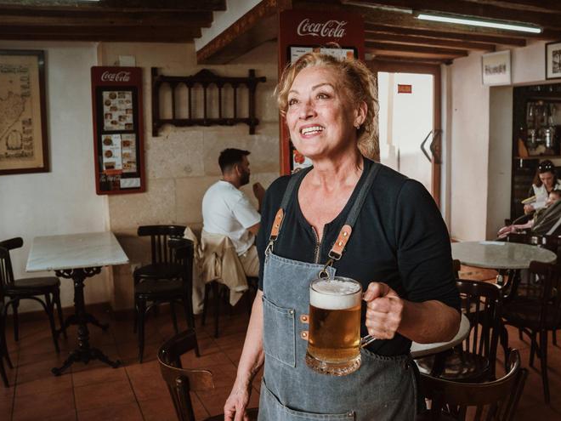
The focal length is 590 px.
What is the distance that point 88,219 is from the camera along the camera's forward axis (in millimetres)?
6168

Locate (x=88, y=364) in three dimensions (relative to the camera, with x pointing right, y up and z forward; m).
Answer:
(-1.53, -1.23, 4.75)

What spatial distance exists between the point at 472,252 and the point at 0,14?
4.18m

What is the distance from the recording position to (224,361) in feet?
15.6

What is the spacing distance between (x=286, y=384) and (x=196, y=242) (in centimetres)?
408

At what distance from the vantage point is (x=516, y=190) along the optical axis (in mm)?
8426

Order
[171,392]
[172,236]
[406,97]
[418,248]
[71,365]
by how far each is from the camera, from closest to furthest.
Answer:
[418,248] → [171,392] → [71,365] → [172,236] → [406,97]

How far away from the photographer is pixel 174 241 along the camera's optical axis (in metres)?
5.09

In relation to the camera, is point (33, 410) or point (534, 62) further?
point (534, 62)

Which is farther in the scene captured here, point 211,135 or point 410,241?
point 211,135

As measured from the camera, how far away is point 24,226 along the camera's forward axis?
235 inches

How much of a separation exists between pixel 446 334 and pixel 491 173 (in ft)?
23.6

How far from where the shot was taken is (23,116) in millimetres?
5837

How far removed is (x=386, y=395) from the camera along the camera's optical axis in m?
1.53

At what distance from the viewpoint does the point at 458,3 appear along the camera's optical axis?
16.9 feet

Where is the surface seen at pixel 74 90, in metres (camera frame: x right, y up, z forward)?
(-2.07, 1.21, 5.98)

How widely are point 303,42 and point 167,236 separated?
3074mm

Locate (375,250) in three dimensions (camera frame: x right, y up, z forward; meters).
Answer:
(0.23, -0.10, 1.45)

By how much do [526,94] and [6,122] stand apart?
6.72 metres

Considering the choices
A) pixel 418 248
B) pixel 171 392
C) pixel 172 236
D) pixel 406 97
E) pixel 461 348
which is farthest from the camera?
pixel 406 97

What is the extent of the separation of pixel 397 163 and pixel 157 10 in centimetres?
566

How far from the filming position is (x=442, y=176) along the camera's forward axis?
8.92 metres

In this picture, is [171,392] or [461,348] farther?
[461,348]
